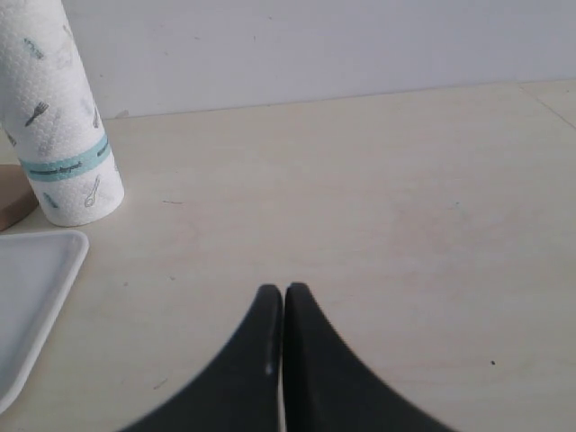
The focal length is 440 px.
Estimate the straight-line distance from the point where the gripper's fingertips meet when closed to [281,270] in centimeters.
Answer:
26.6

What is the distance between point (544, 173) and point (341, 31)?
0.32m

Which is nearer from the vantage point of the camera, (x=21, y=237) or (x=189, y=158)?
(x=21, y=237)

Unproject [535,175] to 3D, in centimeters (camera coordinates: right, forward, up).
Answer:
(26.4, 47.4, 2.4)

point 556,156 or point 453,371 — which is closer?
point 453,371

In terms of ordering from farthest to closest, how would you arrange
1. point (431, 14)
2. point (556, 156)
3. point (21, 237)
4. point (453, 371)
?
point (431, 14)
point (556, 156)
point (21, 237)
point (453, 371)

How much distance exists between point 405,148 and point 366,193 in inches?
4.42

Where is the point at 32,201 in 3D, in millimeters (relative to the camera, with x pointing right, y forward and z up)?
(-277, 488, -4)

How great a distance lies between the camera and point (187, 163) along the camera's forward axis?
21.88 inches

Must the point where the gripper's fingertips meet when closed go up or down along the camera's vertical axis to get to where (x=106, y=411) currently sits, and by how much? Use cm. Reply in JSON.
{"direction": "down", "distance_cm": 10.6}

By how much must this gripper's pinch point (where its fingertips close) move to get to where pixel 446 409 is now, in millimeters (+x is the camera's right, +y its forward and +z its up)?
(98, 153, -97)

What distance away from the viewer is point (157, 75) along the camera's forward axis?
2.116ft

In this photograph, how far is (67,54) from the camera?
0.38 m

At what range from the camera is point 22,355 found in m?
0.33

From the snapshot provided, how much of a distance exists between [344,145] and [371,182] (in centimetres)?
9.3

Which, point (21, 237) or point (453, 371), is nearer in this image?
point (453, 371)

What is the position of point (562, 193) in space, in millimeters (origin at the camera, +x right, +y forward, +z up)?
(275, 445, 4)

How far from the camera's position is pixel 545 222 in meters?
0.41

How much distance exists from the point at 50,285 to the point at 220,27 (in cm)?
39.7

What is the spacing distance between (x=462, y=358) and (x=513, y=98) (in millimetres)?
466

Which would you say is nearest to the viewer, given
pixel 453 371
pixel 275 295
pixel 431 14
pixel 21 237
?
pixel 275 295

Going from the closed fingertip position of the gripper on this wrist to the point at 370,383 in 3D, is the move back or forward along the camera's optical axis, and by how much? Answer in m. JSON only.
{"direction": "back", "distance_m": 0.047}

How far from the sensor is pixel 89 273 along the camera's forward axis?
15.77 inches

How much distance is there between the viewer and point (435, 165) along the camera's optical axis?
507 millimetres

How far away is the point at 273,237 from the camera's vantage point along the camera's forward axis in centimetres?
42.2

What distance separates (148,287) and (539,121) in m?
0.52

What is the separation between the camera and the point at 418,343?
1.025ft
